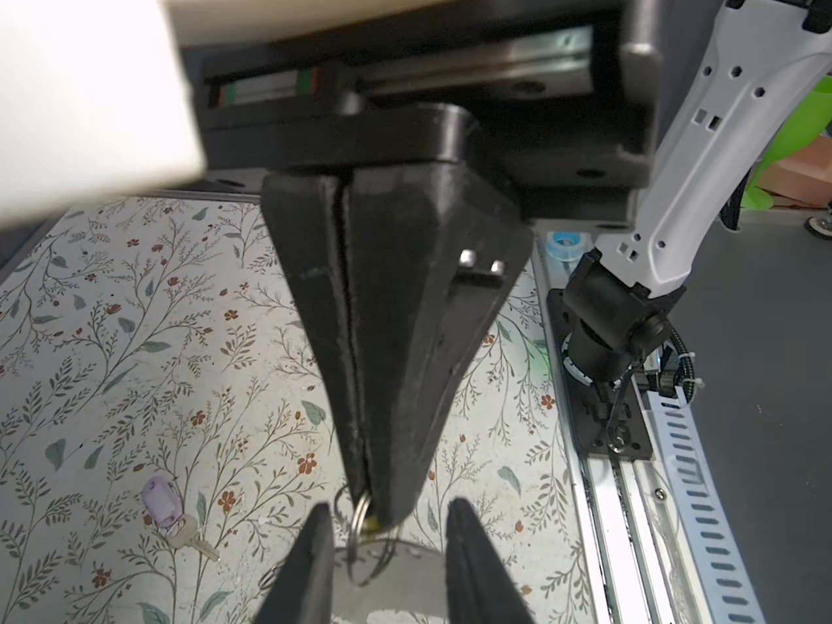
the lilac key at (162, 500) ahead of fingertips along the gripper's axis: 21 cm
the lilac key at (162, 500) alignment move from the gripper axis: left: 20 cm and down: 27 cm
